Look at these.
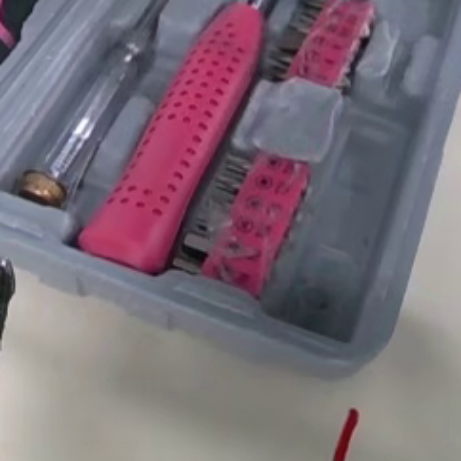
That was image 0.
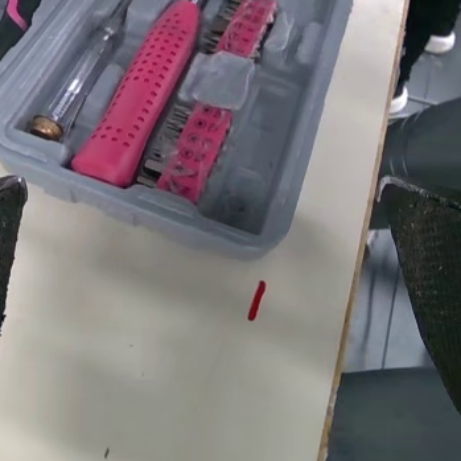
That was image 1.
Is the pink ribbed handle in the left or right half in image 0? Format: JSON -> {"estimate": "left"}
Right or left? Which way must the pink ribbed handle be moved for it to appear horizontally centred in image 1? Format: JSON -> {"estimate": "right"}
